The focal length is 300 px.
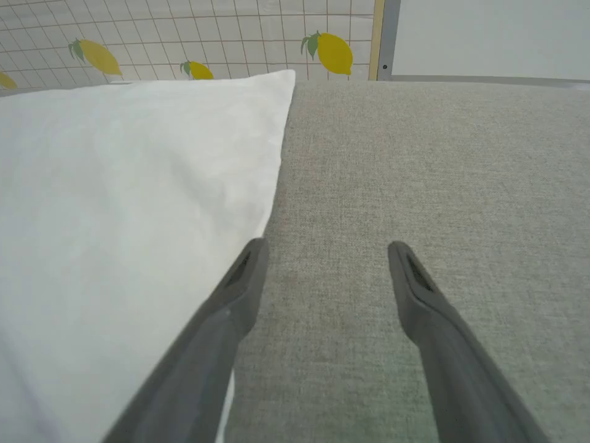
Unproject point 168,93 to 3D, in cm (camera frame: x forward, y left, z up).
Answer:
(23.8, 9.8, 9.9)

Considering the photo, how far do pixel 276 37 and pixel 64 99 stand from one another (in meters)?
0.56

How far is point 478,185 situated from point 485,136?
0.06 meters

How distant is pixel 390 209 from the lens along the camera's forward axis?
141 mm

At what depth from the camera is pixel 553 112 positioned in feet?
0.68

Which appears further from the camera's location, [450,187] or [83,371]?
[450,187]

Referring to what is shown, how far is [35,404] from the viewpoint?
0.324 ft

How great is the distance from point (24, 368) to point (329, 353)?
0.10m

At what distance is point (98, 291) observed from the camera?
123mm

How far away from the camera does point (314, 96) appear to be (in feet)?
0.75

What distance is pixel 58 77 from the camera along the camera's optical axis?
33.28 inches

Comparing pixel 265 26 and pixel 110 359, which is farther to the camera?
pixel 265 26

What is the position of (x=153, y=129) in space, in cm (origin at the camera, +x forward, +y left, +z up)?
(20.0, 9.2, 6.0)

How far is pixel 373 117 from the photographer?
20.3 centimetres

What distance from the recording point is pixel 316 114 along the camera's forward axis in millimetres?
208

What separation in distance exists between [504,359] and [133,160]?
0.20 metres

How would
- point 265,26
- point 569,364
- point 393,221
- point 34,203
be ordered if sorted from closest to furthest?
point 569,364, point 393,221, point 34,203, point 265,26
